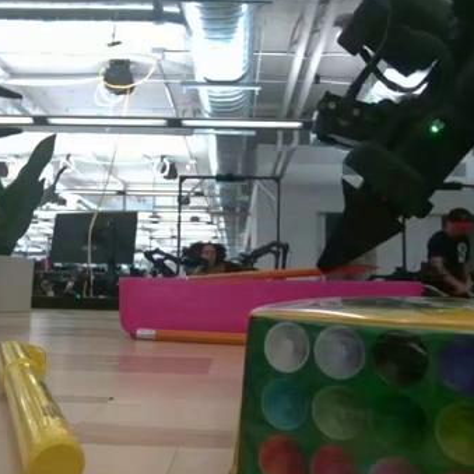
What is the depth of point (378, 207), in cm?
33.1
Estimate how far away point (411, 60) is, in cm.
32.8
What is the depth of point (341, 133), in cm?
35.4
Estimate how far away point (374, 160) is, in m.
0.28
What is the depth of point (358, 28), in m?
0.33
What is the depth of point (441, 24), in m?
0.31
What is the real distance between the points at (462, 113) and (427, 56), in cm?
5.0
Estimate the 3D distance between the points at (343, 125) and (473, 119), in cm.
9.0
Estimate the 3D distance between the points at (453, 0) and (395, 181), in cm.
16.7
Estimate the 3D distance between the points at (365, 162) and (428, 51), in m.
0.12
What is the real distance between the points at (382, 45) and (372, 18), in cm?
2.0
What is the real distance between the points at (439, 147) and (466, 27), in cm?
8.5
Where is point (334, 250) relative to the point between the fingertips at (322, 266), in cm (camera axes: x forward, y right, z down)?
-1.7, 0.7, -1.3
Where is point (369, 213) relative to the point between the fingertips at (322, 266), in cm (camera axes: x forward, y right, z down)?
-3.2, 3.1, -4.3
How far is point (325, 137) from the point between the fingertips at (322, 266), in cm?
11.1
